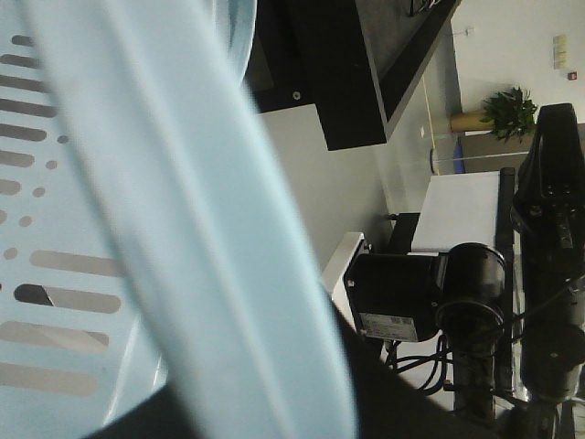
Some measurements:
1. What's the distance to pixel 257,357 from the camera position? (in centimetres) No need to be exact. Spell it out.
eight centimetres
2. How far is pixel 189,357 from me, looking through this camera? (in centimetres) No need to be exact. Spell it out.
eleven centimetres
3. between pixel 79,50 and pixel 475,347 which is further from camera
pixel 475,347
